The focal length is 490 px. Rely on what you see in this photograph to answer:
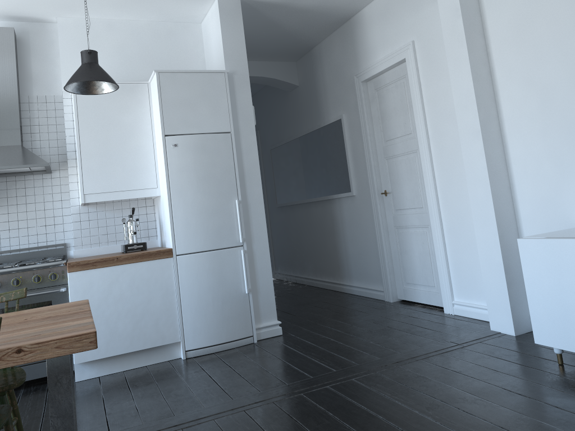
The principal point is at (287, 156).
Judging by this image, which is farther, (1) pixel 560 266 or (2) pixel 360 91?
(2) pixel 360 91

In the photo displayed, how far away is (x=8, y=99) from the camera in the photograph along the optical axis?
169 inches

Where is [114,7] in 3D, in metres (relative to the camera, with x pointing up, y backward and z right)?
(1.37, -4.54, -1.59)

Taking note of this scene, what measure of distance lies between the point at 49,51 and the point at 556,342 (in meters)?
4.66

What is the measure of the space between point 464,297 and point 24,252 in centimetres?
381

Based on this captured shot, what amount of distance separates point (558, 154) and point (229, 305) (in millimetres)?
2729

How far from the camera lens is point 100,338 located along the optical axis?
3.71 metres

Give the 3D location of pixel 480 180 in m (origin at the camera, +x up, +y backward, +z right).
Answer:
(-0.18, -3.67, 1.44)

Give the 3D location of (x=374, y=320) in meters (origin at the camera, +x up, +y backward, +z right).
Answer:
(-1.47, -4.44, 0.78)

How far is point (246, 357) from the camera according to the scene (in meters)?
3.76

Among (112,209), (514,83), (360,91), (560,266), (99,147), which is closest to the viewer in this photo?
(560,266)

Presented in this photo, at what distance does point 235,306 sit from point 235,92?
73.8 inches

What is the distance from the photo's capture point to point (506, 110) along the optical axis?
12.0ft

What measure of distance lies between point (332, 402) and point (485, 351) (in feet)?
3.89

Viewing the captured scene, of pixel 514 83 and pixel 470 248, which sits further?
pixel 470 248

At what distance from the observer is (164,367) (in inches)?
148

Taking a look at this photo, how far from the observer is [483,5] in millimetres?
3790

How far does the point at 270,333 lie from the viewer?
168 inches

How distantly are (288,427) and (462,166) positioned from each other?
2527mm

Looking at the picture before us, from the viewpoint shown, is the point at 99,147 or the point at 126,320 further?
the point at 99,147

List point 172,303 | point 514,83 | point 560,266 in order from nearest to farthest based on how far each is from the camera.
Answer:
point 560,266
point 514,83
point 172,303

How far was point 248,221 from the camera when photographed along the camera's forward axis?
4.38 metres

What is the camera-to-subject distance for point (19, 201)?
172 inches
